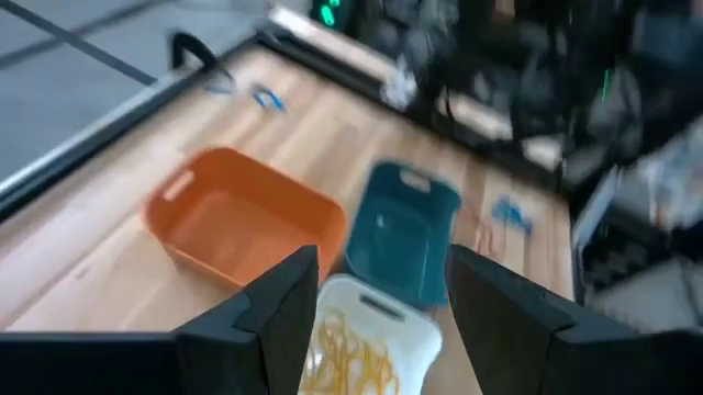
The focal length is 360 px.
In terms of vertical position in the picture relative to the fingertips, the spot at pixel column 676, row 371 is further down.
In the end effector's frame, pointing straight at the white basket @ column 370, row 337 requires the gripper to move down.
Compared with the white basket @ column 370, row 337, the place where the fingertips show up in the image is higher.
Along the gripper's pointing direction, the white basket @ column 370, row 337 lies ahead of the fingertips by 25 centimeters.
